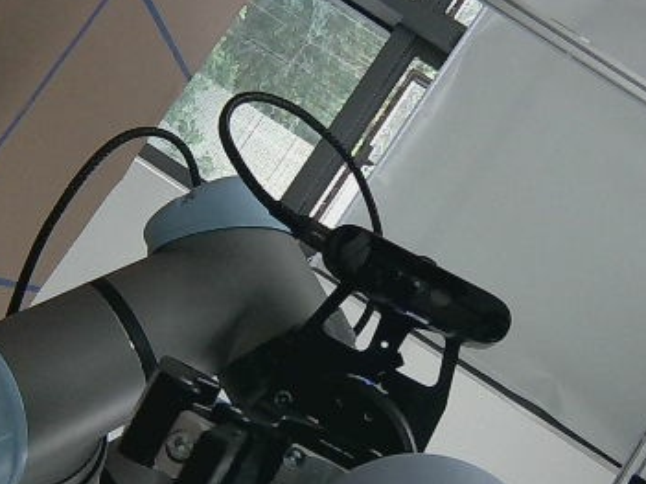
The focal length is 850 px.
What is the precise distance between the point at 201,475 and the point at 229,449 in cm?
1.3

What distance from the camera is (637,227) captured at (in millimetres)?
2441

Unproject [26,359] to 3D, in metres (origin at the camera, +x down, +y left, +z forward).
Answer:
(0.065, 0.162, 0.480)

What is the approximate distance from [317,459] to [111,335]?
0.21 m

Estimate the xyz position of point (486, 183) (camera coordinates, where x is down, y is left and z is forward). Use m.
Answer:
(-0.172, -0.477, 2.464)

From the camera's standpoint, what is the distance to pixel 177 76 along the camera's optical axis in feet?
4.30

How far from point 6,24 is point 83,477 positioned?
0.48 metres

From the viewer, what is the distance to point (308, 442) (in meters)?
0.34

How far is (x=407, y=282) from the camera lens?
0.38 meters

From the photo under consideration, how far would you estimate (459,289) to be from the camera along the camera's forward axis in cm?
37.7

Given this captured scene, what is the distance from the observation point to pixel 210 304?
52.0cm

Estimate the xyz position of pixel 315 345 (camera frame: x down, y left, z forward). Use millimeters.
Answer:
(50, 3, 418)

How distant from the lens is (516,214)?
2452mm

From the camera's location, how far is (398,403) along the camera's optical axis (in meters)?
0.40

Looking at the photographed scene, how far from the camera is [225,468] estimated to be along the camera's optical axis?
30.8cm
